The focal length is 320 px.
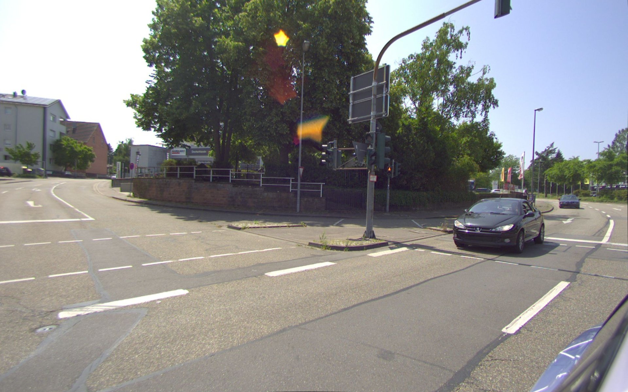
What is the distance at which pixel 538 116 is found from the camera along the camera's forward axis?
113 ft

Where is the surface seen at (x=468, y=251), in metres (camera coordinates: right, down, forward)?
(4.08, 1.47, 8.33)

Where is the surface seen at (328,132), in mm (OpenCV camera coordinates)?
(1328, -4035, 22554)

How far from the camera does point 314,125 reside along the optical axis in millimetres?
21304

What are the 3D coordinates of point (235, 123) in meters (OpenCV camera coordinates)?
(-5.85, -5.21, 25.68)

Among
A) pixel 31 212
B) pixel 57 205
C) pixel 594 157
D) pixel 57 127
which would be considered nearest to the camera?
pixel 31 212

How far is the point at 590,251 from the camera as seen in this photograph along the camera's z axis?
829 cm

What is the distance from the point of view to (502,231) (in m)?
8.16

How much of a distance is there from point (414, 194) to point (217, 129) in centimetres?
1795

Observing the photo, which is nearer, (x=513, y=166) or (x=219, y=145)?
(x=219, y=145)

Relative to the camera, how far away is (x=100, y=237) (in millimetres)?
9616

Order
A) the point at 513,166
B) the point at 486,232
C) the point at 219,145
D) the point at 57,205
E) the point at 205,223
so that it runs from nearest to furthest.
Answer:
the point at 486,232 < the point at 205,223 < the point at 57,205 < the point at 219,145 < the point at 513,166

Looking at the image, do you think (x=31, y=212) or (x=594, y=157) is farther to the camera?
(x=594, y=157)

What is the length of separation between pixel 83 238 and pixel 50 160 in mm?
71032

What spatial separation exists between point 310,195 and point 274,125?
5504 millimetres

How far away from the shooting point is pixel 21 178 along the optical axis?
48.9 meters

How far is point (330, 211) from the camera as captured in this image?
67.9 ft

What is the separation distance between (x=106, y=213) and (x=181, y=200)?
7096 millimetres

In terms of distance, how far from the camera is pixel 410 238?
34.3 feet

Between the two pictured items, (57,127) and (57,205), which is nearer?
(57,205)

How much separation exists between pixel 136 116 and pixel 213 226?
1870 cm

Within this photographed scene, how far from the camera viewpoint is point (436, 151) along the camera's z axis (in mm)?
23102

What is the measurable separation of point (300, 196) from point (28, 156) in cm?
5206
